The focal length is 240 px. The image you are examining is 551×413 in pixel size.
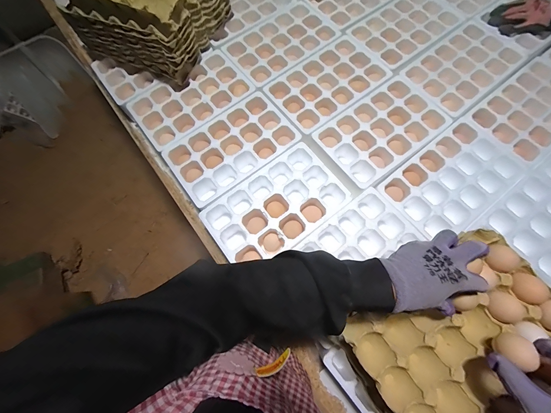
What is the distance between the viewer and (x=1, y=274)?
4.301ft

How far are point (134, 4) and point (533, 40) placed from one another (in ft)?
3.365

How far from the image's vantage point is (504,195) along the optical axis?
1.718 feet

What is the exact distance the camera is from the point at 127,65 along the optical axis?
0.652 m

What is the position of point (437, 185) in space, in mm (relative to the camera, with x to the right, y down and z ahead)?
(358, -47, 539)

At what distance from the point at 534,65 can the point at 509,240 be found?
1.653 feet

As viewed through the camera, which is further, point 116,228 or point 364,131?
point 116,228

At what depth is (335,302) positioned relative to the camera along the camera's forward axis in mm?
277

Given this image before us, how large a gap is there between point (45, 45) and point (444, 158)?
2.274 meters

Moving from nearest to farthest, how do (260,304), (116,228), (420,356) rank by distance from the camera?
(260,304) < (420,356) < (116,228)

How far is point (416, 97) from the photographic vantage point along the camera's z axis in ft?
2.010

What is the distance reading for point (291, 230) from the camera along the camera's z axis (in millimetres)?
540

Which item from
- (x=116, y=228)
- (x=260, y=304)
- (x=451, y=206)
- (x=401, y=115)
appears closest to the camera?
(x=260, y=304)

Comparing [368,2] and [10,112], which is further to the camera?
[10,112]

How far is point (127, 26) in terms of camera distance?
1.724 feet

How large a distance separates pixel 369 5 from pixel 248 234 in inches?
30.36

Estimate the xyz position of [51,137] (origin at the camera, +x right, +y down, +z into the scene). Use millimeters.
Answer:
(-1625, -501, 1762)

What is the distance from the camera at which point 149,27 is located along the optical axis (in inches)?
20.01

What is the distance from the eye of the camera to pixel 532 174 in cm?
54.2

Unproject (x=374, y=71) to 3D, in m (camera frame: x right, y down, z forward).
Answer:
(0.263, -0.359, 0.647)

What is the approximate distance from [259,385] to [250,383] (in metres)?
0.012

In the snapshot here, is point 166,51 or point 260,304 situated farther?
point 166,51

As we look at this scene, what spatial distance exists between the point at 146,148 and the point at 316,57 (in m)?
0.526
